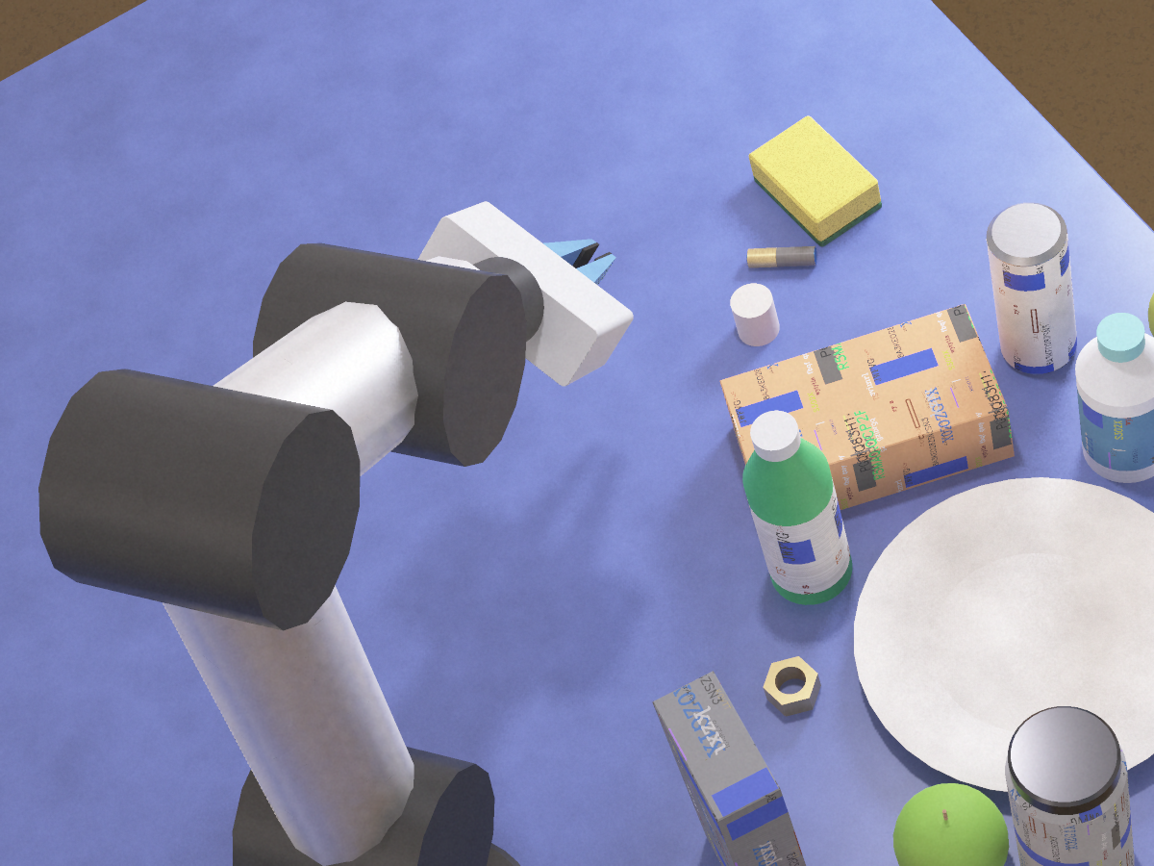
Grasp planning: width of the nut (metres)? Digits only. 0.04
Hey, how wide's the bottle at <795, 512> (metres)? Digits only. 0.06
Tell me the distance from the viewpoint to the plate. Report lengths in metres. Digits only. 1.68
